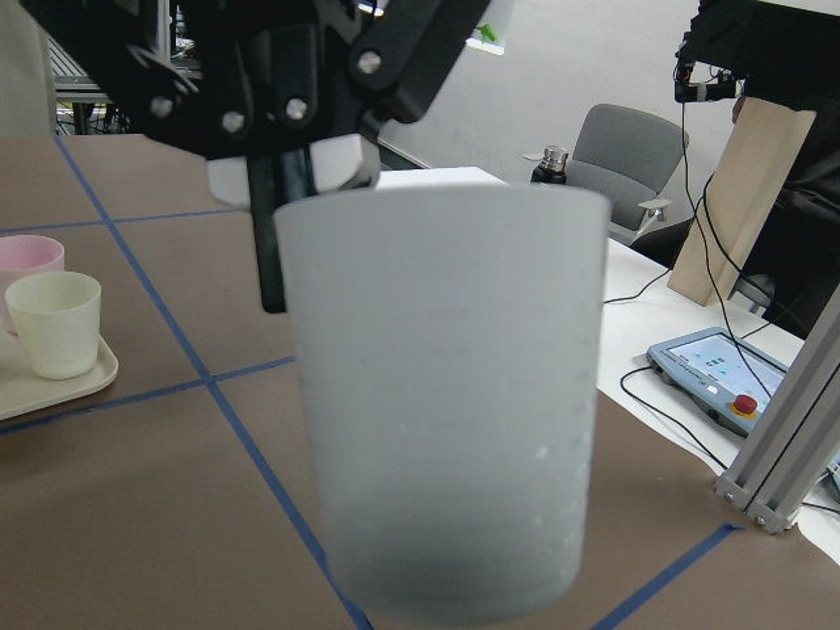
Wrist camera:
From one end to the other, the cup at (50, 294) is roughly 10 centimeters.
